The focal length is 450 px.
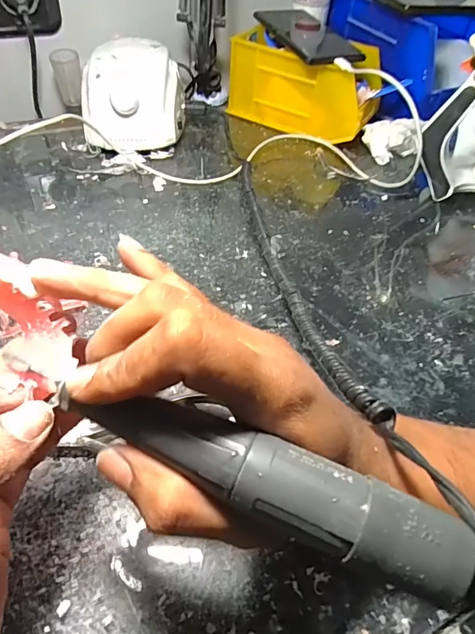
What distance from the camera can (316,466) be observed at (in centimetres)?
14.5

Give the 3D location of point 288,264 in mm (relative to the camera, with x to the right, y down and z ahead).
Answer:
(45, -46, 397)

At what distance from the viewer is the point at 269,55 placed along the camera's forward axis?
518mm

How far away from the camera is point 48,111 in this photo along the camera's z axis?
56.2 centimetres

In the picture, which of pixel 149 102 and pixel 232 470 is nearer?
pixel 232 470

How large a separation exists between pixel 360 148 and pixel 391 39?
0.155 meters

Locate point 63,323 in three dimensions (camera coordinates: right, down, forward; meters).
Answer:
(-0.070, 0.003, 0.182)

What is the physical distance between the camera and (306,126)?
54.6 cm

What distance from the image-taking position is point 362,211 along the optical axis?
1.518ft

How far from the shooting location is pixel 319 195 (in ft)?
1.560

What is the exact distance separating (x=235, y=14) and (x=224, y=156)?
233 mm

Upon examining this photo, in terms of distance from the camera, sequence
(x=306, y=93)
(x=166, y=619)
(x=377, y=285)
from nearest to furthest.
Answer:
(x=166, y=619) < (x=377, y=285) < (x=306, y=93)

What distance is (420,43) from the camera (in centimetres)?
52.8

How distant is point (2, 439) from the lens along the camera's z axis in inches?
6.21

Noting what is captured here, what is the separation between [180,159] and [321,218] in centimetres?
17.3

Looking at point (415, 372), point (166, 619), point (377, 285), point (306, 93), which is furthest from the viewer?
point (306, 93)

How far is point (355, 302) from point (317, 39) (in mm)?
468

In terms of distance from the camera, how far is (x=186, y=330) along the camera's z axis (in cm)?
13.2

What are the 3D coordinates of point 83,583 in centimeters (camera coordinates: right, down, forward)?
(-7.4, 12.9, 21.8)

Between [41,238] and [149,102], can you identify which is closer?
[41,238]

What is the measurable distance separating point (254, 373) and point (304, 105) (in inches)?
18.72

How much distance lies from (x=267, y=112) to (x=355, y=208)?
194 millimetres
